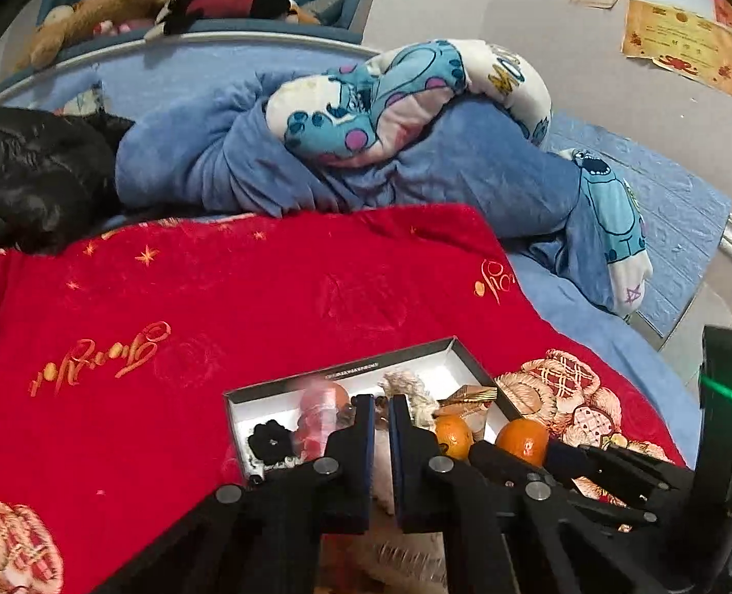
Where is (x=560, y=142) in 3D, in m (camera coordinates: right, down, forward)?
(0.567, -0.475, 0.724)

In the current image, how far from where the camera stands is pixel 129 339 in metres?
0.265

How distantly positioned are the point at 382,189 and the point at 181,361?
0.443 meters

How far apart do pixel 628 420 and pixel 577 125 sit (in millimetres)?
822

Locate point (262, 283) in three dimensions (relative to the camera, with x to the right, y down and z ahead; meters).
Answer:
(-0.123, -0.017, 0.364)

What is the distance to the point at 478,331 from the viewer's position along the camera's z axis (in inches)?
13.78

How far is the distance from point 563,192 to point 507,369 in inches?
16.01

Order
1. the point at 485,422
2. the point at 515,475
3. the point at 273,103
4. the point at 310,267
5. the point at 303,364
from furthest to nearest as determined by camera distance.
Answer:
the point at 273,103 > the point at 310,267 > the point at 303,364 > the point at 485,422 > the point at 515,475

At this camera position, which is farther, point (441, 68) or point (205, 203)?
point (205, 203)

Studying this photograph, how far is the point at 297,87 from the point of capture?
1.555 feet

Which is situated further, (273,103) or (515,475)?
(273,103)

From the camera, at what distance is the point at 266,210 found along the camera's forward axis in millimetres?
496

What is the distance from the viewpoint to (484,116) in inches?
18.06

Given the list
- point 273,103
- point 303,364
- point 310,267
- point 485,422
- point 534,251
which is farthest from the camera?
point 534,251

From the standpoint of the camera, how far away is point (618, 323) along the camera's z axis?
1.535 ft

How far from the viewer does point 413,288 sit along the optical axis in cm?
39.2

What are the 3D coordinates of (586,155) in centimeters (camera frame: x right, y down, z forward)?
(49.2, -33.5, 53.4)

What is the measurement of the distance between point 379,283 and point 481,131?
32.6 cm

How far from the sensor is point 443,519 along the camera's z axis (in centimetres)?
6.1

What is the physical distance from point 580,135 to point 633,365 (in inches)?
26.61

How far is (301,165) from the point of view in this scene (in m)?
0.501

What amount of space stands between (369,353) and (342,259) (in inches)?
6.25

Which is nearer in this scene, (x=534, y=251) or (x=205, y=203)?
(x=205, y=203)
